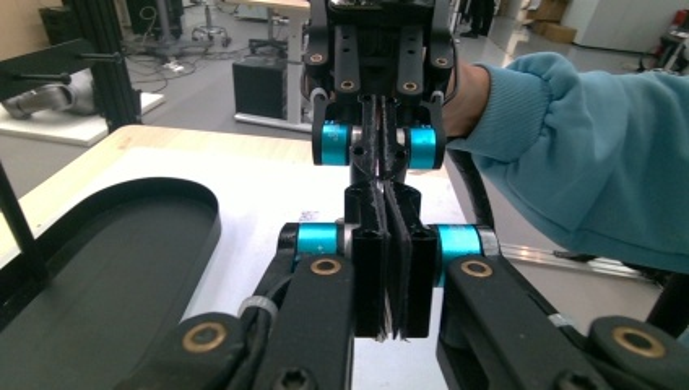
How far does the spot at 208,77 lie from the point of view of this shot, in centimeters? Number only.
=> 277.1
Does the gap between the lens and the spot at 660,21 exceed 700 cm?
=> no
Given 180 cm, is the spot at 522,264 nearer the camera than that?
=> yes
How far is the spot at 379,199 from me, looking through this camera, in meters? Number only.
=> 0.103
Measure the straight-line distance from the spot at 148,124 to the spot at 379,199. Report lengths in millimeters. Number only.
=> 2290
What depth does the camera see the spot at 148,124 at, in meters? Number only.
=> 2.039
